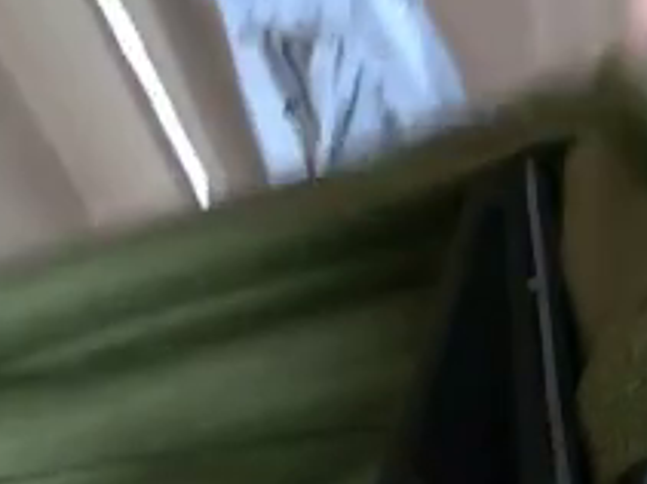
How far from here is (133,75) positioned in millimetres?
948

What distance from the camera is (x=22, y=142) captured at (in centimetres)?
102.6

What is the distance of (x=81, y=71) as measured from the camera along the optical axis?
3.138 feet

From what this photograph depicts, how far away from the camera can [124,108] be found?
98.4cm

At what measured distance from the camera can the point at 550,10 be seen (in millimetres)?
1017

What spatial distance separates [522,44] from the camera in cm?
104.0

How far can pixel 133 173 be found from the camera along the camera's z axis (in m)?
1.06

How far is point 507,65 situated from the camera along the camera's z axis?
1057 millimetres

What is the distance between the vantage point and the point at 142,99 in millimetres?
972

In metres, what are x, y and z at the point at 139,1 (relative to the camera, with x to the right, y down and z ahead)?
(-0.154, -0.204, 0.881)
